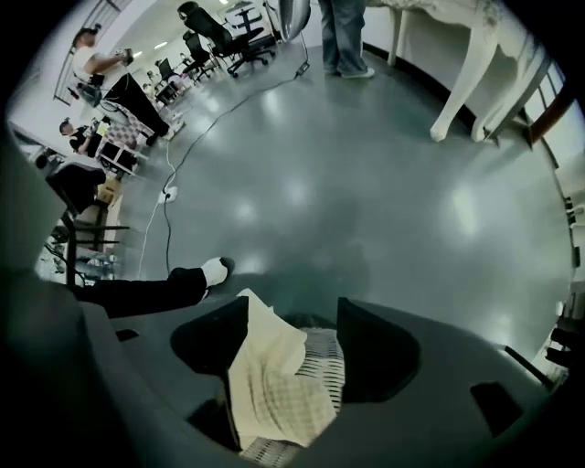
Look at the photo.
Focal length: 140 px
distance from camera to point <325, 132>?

22 inches.

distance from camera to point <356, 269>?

17 inches.

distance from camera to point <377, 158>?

19 inches.

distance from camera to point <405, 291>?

14 inches.

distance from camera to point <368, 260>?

17 inches.

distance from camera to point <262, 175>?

24 inches.

